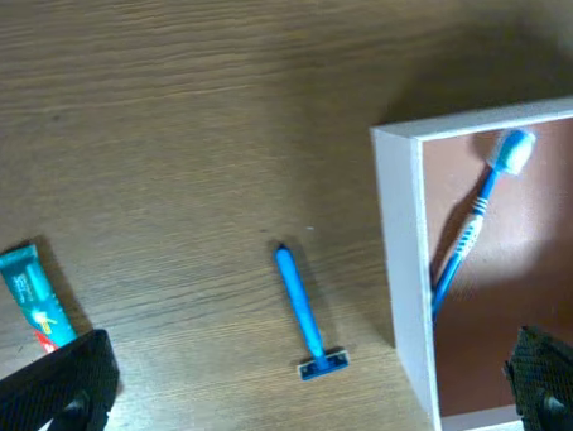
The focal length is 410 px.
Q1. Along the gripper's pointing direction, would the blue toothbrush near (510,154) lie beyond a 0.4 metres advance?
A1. No

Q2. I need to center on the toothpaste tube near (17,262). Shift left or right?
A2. Left

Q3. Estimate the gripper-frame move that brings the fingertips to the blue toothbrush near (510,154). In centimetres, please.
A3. 14.2 centimetres to the right, 2.5 centimetres down, 21.3 centimetres forward

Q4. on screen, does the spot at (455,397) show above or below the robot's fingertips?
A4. Below

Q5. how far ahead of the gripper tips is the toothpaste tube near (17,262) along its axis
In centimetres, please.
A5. 16.9 centimetres

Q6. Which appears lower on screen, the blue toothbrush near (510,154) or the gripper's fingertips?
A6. The gripper's fingertips

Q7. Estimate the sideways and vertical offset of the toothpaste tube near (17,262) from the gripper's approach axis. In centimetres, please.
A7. 21.1 centimetres to the left, 9.0 centimetres down

